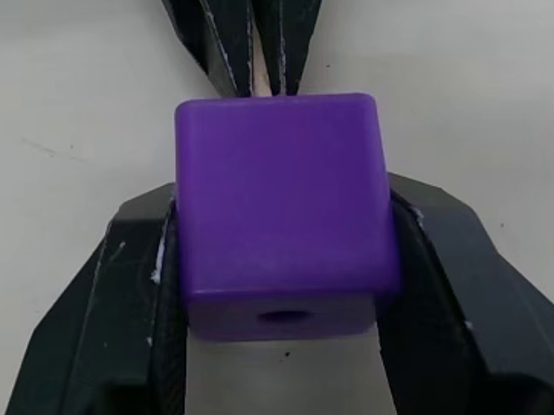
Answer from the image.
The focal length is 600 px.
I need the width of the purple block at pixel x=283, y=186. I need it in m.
0.027 m

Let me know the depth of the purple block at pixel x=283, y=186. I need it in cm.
7.8 cm

